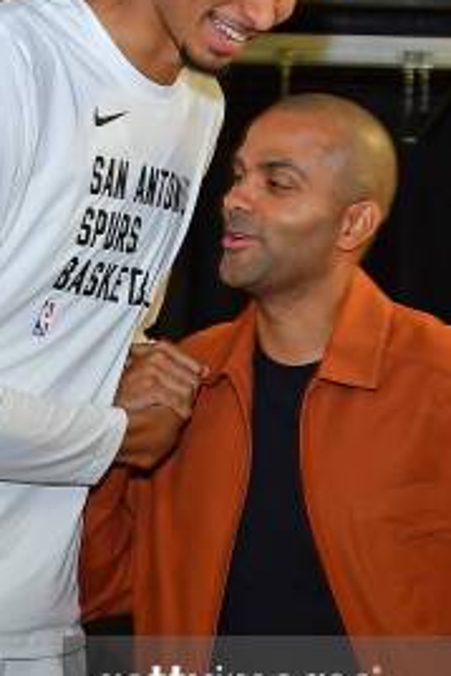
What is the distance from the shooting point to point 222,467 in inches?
73.8

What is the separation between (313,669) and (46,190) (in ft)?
2.12

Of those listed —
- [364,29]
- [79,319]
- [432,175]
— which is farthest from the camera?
[364,29]

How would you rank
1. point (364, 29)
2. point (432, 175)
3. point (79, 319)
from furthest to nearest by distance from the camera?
point (364, 29) → point (432, 175) → point (79, 319)

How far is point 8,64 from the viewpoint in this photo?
157 centimetres

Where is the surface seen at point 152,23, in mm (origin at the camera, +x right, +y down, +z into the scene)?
(-83, -352, 1727)

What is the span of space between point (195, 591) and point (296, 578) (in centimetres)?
13

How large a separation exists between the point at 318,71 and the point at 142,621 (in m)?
3.09

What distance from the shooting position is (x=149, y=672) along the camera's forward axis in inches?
73.3

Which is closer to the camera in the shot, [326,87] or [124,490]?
[124,490]

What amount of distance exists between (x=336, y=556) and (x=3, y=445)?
1.47ft

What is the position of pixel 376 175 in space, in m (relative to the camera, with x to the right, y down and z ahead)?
(0.20, -0.22, 2.08)

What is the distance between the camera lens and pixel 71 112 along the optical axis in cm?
163

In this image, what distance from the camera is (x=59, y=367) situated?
5.55 ft

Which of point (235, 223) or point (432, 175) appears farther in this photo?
point (432, 175)

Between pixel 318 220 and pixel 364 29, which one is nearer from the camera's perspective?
pixel 318 220

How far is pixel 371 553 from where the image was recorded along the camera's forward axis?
5.75ft

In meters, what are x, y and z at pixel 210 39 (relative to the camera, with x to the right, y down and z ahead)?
(-0.02, -0.33, 1.68)

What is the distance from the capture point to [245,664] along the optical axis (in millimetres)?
1814

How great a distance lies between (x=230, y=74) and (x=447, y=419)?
2612 mm

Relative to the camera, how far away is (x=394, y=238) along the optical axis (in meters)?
3.29

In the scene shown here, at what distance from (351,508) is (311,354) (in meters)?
0.26

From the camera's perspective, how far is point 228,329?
2.07 m
